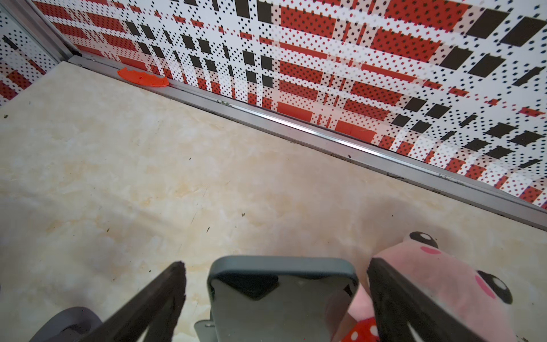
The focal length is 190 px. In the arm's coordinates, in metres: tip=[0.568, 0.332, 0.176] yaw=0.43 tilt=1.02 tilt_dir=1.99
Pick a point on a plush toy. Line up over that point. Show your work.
Plush toy: pixel (471, 296)
Spot straight below the gripper: (274, 275)
Offset right in the picture ≈ 0.156 m
Offset up in the picture ≈ -0.011 m
Picture right, in the arm's axes = (cos(yaw), sin(yaw)) = (cos(0.43), sin(0.43)) = (0.909, 0.417)
Picture up, in the arm's axes = (-sin(yaw), cos(yaw)) = (-0.417, 0.909)
Move = offset right × picture right + offset up × picture up = 0.156 × (0.909, 0.417) + (-0.011) × (-0.417, 0.909) = (0.146, 0.055) m
Goal = tip + move = (0.568, 0.332) + (0.146, 0.055) = (0.714, 0.387) m
Length of the move = √(0.146² + 0.055²) = 0.156 m
Already lined up (within 0.02 m)? 0.156 ≥ 0.02, so no
